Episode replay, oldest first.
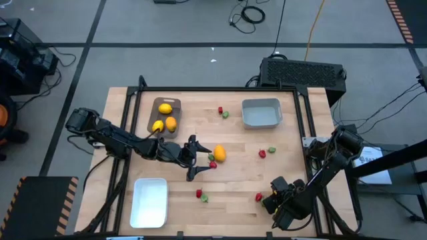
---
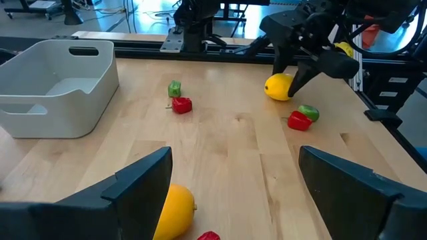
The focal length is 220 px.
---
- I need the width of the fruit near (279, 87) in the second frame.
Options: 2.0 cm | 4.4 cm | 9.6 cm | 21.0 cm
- 4.4 cm
